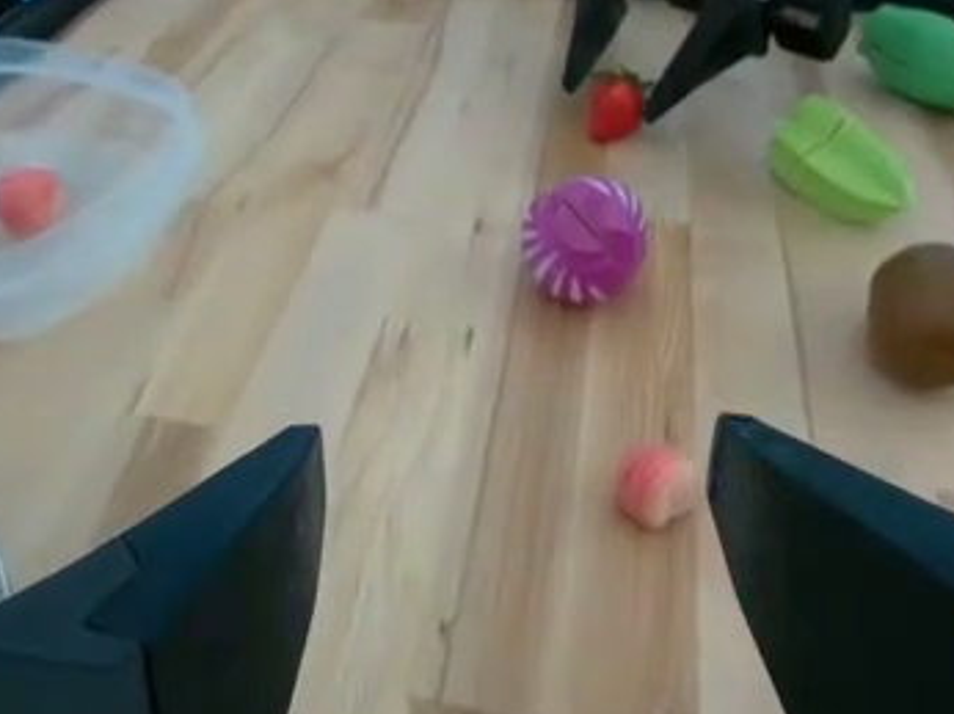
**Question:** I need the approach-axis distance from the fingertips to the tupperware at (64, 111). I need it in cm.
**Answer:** Approx. 38.1 cm.

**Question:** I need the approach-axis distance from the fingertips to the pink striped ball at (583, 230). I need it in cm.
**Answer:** Approx. 26.5 cm.

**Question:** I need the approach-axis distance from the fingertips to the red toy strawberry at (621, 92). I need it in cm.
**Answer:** Approx. 40.8 cm.

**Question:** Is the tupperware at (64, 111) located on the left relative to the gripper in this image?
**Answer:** Yes.

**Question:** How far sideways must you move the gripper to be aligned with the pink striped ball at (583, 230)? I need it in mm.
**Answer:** Right by 52 mm.

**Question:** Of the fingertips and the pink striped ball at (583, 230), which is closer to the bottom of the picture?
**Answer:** The fingertips.

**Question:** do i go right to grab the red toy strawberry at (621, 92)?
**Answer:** Yes.

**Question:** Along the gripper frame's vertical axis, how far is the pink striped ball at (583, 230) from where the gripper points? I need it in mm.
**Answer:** Down by 43 mm.

